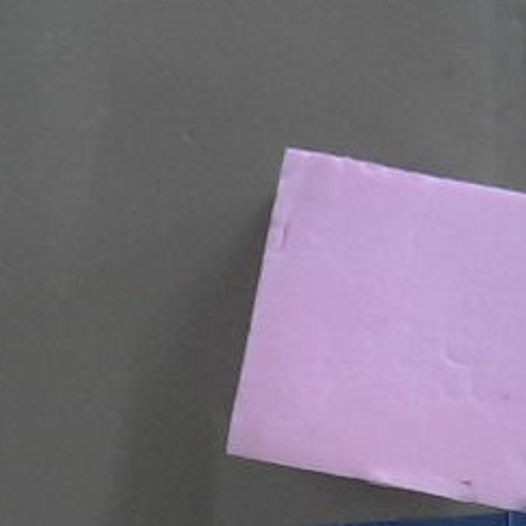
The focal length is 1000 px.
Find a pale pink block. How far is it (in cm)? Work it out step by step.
Position in the image: (418, 308)
Edges: (384, 484), (444, 181)
Apparent size = sqrt((444 - 384)**2 + (484 - 181)**2) = 309 px
Physical size ~ 5.9 cm
Depth = focal length * physical size / apparent size = 1000 * 5.9 / 309 = 19.1 cm
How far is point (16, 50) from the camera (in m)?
0.246
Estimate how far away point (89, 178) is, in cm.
24.7
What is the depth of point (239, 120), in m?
0.248
